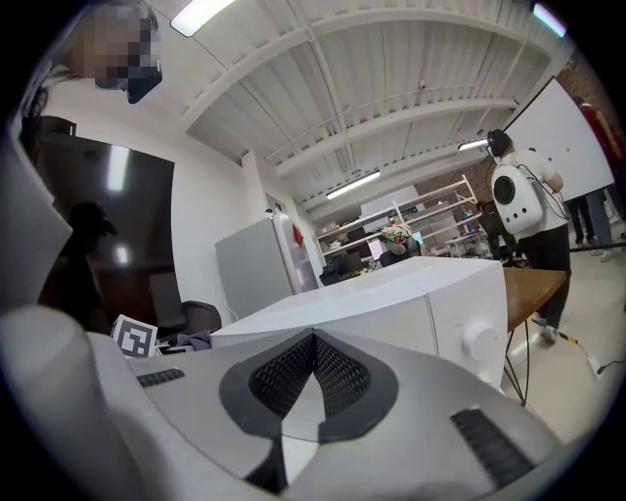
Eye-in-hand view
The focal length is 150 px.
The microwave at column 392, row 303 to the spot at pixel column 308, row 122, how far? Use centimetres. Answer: 232.1 cm
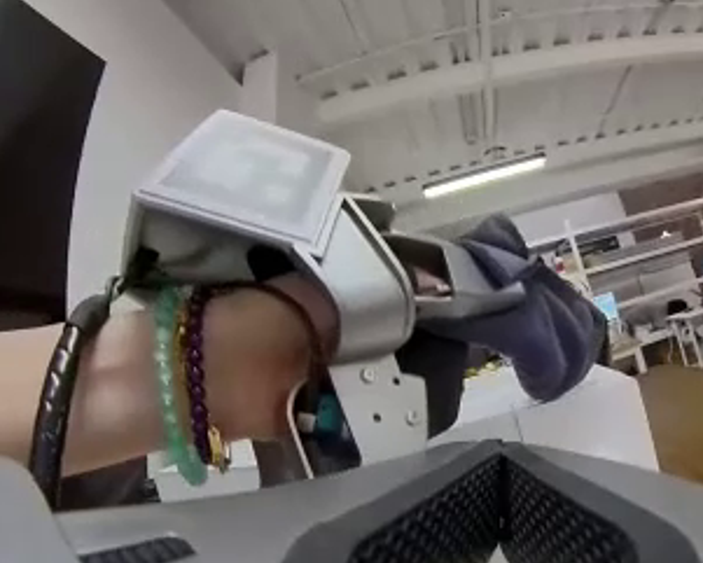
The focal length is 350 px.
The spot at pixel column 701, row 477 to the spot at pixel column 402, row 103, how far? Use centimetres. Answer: 256.2 cm
